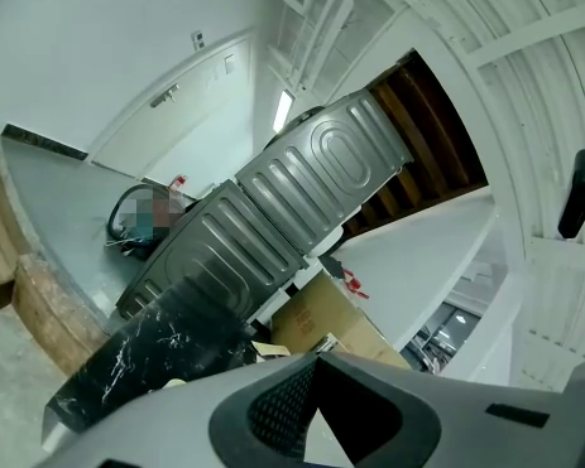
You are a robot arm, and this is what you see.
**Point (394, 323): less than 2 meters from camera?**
yes

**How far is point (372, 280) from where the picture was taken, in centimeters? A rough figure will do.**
The camera is 178 centimeters from point (372, 280).

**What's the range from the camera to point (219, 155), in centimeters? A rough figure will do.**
Roughly 410 centimeters from the viewpoint.

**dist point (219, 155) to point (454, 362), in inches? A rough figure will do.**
I get 200 inches.

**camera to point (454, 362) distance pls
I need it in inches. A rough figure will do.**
That's 40 inches.

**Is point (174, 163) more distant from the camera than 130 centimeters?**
yes

